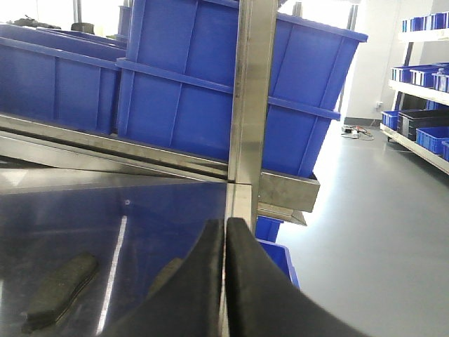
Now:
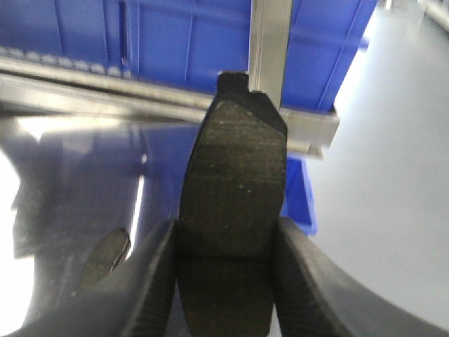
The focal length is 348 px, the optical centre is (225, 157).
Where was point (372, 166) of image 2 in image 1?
[357, 271]
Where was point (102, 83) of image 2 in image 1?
[88, 141]
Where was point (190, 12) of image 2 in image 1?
[180, 80]
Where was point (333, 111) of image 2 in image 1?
[313, 178]
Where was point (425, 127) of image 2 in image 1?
[404, 235]
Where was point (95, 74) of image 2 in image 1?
[82, 132]
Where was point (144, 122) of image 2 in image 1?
[125, 175]
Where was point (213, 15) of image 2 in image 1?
[200, 82]
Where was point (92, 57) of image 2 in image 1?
[82, 124]
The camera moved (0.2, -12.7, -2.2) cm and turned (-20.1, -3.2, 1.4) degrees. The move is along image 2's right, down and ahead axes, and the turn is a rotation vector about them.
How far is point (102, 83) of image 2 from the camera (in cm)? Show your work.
Same point in image 1: (88, 141)
Lens distortion: small
Without the rotation = (88, 141) rotated by (20.1, 3.2, -1.4) degrees = (98, 16)
Shift in y = 16 - 83 = -67 px
Pixels from centre = 16 - 157 = -141 px
Depth = (focal length * move down - pixels from centre * move ahead) / shift = (348 * (-12.7) - (-141) * (-2.2)) / (-67) = (-4419.6 - 310.2) / (-67) = -4729.8 / (-67) = 70.6 cm
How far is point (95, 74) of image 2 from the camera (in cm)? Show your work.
Same point in image 1: (82, 132)
Lens distortion: small
Without the rotation = (82, 132) rotated by (20.1, 3.2, -1.4) degrees = (91, 6)
Shift in y = 6 - 74 = -68 px
Pixels from centre = 6 - 157 = -151 px
Depth = (focal length * move down - pixels from centre * move ahead) / shift = (348 * (-12.7) - (-151) * (-2.2)) / (-68) = (-4419.6 - 332.2) / (-68) = -4751.8 / (-68) = 69.9 cm
